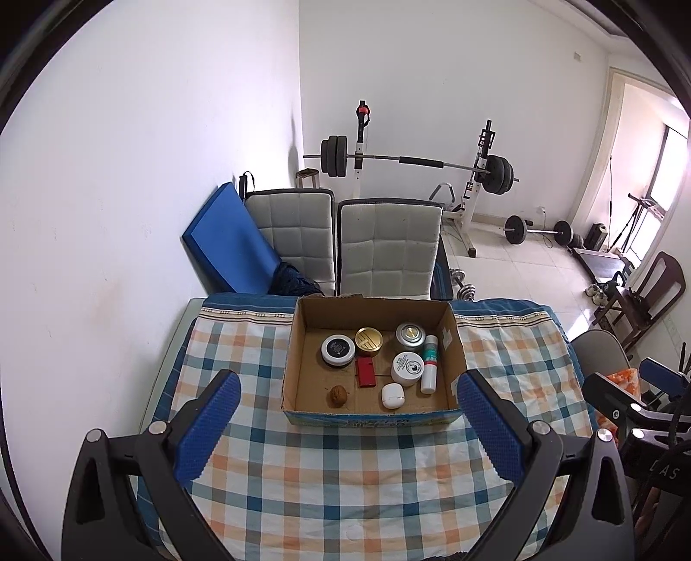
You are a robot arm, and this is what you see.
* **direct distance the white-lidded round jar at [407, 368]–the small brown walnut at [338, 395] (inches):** 5.9
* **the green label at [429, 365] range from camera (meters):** 0.530
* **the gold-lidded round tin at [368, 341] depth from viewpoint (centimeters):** 57.3
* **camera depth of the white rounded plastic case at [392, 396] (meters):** 0.492
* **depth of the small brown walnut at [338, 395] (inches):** 19.2
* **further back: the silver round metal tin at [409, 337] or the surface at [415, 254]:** surface at [415, 254]
